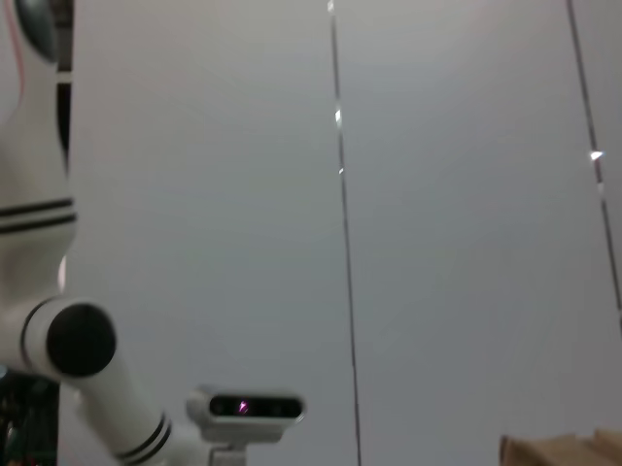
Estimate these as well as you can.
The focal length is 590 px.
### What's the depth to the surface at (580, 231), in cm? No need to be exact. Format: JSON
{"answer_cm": 89}

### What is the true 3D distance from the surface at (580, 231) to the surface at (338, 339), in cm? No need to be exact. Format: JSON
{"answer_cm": 40}

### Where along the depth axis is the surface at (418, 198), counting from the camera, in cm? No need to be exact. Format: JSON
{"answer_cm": 89}

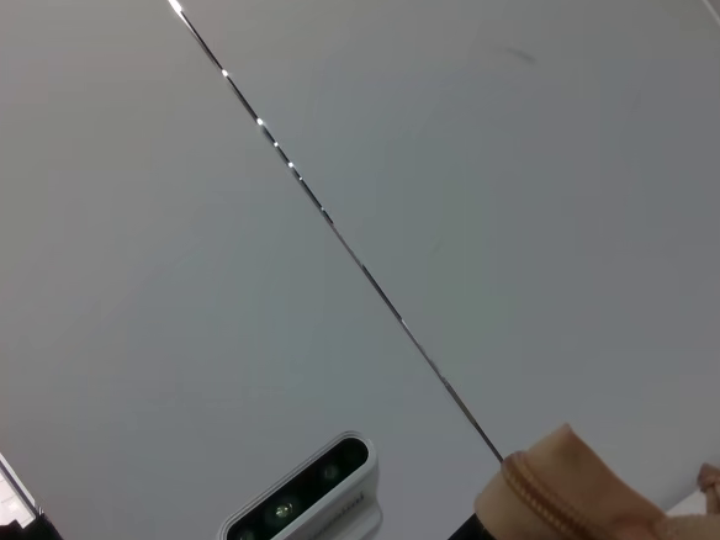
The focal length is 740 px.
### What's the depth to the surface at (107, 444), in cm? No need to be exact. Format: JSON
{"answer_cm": 73}

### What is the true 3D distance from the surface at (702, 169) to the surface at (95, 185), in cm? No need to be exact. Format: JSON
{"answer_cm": 57}

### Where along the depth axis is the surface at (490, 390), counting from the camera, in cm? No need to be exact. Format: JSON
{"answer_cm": 72}

